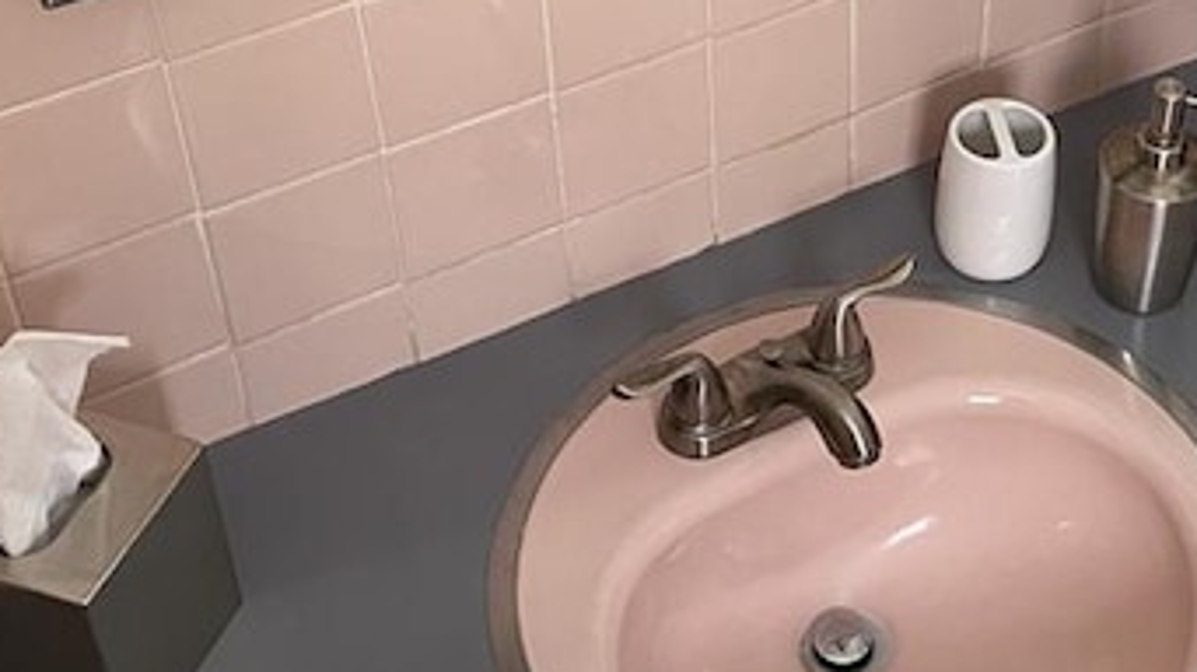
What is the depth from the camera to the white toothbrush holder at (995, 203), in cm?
148.0
